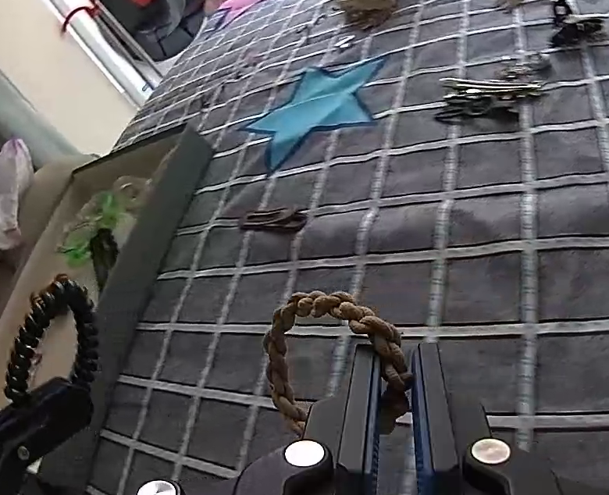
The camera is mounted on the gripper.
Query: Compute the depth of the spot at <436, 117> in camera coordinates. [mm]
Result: 279
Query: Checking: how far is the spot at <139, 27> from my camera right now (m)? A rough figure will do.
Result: 1.71
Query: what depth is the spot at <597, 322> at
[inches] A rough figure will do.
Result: 6
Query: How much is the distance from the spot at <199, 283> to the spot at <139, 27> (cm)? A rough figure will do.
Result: 177
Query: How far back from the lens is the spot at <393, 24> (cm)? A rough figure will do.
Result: 38
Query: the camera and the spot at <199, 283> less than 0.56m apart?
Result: yes
